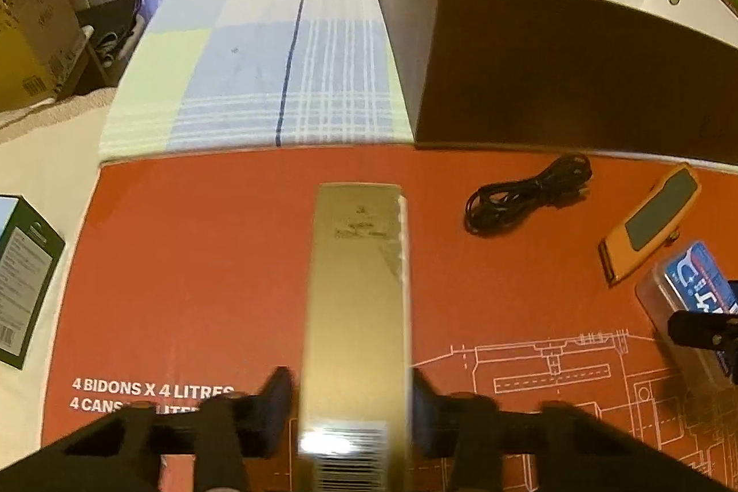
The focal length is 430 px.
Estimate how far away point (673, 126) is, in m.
0.230
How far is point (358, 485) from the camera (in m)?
0.116
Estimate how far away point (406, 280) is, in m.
0.153
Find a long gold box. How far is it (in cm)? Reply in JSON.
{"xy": [359, 299], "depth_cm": 14.9}
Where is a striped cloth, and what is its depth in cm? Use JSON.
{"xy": [268, 65], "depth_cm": 28.7}
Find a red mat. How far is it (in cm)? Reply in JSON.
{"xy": [199, 264], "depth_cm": 22.0}
